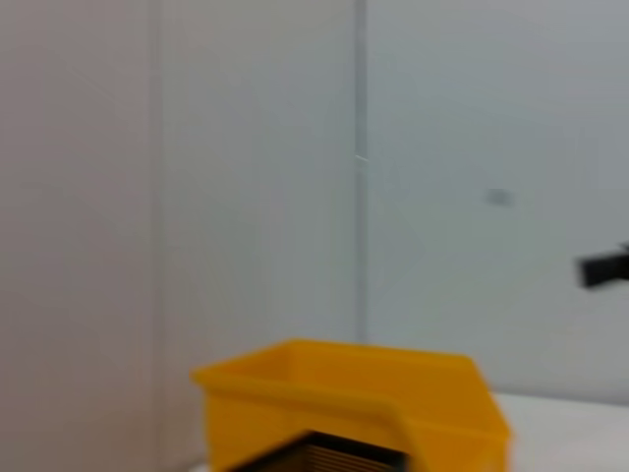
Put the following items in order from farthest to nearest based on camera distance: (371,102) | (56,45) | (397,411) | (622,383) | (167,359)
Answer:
(371,102)
(622,383)
(167,359)
(56,45)
(397,411)

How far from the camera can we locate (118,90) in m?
0.52

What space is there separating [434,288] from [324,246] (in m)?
0.17

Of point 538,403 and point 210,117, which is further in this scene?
point 538,403

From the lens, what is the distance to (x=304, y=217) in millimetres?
759

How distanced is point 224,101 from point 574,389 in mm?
553

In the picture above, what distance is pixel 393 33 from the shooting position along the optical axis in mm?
846

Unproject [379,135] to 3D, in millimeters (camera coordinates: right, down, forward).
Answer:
(104, -149, 863)

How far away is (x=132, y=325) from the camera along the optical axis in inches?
20.89

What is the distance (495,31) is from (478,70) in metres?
0.05

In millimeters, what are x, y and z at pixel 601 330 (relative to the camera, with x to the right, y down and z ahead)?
(360, 113, 741)

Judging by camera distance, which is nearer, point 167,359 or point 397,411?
point 397,411

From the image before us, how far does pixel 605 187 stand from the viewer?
0.73 m

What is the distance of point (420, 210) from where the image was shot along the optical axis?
0.84 meters

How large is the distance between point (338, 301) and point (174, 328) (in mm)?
314

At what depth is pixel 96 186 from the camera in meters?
0.50

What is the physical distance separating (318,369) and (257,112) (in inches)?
11.76

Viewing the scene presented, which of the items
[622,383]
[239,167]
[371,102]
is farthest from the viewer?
[371,102]

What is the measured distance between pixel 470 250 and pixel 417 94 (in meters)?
0.23

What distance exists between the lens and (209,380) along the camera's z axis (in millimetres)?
470

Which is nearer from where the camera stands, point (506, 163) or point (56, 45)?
point (56, 45)

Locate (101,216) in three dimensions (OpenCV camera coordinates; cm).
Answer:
(-17.3, -1.8, 50.6)

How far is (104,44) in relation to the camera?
508 millimetres
